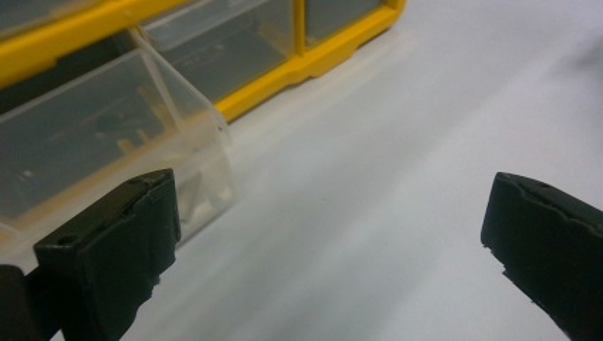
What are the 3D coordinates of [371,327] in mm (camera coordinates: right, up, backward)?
(42, -93, -182)

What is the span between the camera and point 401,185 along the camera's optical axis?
0.764ft

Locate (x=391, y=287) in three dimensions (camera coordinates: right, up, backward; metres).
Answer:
(0.057, -0.074, -0.194)

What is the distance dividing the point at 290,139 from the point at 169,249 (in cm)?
18.5

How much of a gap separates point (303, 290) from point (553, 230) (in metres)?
0.151

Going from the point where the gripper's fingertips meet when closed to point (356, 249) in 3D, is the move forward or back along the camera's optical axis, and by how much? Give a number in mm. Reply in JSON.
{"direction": "forward", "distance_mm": 94}

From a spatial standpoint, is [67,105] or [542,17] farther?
[542,17]

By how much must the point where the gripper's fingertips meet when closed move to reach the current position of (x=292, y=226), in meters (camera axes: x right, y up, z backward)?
(-0.016, -0.032, -0.103)

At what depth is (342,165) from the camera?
0.796ft

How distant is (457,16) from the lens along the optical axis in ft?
1.147

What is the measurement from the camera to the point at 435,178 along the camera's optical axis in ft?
0.775

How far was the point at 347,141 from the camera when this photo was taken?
0.256 metres

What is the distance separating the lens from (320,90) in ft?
0.943

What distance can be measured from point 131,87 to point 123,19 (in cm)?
3.5

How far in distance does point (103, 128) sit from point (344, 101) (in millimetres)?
189

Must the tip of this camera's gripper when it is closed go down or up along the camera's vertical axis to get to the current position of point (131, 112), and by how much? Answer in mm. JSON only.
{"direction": "up", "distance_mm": 43}

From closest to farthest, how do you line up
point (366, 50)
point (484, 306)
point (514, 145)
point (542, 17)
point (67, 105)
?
1. point (67, 105)
2. point (484, 306)
3. point (514, 145)
4. point (366, 50)
5. point (542, 17)

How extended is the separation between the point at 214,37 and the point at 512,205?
192 millimetres

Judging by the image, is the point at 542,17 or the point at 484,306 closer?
the point at 484,306

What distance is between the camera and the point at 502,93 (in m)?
0.284

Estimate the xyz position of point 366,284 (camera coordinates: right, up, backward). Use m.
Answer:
(0.041, -0.072, -0.195)

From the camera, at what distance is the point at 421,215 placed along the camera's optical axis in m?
0.220

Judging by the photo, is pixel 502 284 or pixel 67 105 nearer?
pixel 67 105

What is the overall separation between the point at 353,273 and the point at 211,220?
0.105 metres

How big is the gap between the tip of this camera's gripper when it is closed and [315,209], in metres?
0.111

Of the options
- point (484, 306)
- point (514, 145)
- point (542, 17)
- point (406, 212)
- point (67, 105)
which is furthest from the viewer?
point (542, 17)

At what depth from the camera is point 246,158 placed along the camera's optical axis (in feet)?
0.810
